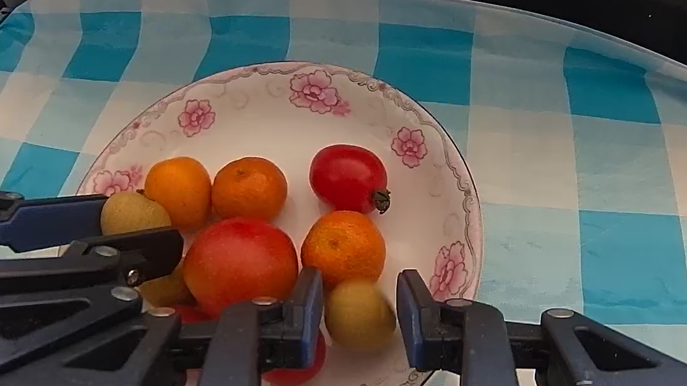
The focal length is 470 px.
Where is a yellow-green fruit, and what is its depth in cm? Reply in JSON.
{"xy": [359, 317], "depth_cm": 15.7}
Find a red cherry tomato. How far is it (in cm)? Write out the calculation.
Location: (345, 175)
Opposite edges: (309, 179), (386, 179)
Size in the image = 386 - 309 = 77 px
Real size ≈ 3.3 cm
Distance = focal length * real size / size in the image = 470 * 3.3 / 77 = 20.1 cm
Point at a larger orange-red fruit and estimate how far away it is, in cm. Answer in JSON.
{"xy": [237, 260], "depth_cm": 16.2}
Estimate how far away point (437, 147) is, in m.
0.197
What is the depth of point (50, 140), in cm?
25.8
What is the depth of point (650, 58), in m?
0.223
